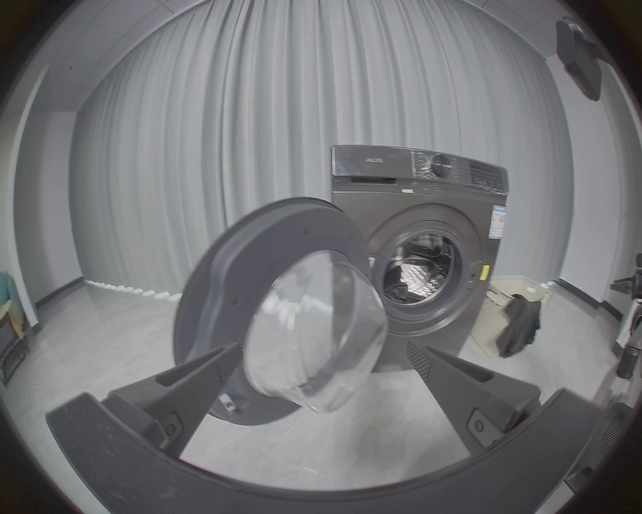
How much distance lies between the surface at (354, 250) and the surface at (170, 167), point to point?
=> 1327 mm or so.
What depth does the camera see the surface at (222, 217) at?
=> Roughly 974 mm from the viewpoint.
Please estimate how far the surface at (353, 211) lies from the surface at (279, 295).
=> The distance is about 321 mm.
